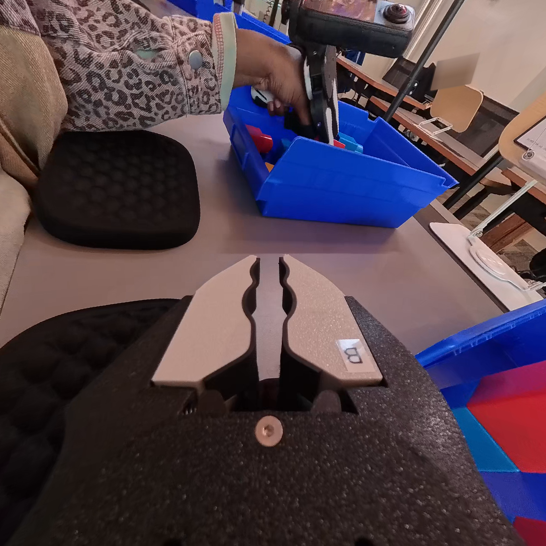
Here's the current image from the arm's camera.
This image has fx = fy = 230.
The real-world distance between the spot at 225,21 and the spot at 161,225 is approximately 203 mm.
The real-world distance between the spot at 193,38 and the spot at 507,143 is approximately 509 mm.
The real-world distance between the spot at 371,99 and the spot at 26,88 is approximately 2380 mm.
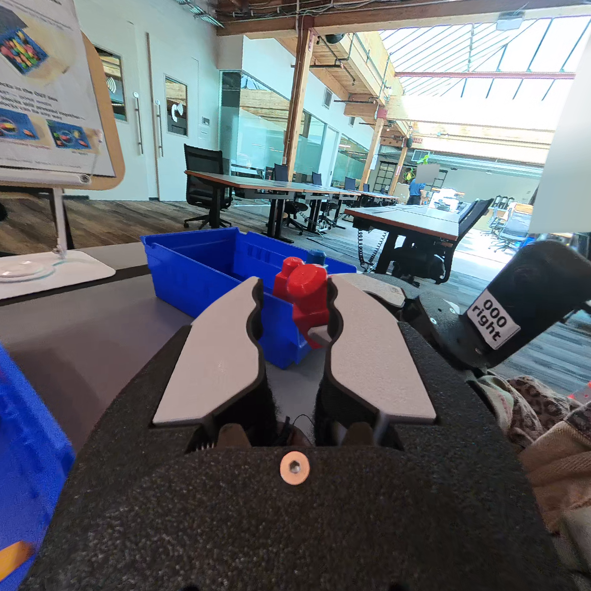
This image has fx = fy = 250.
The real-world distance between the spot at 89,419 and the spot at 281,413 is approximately 174 mm.
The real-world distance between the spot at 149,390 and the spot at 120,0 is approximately 5657 mm.
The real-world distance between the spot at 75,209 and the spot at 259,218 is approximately 2777 mm.
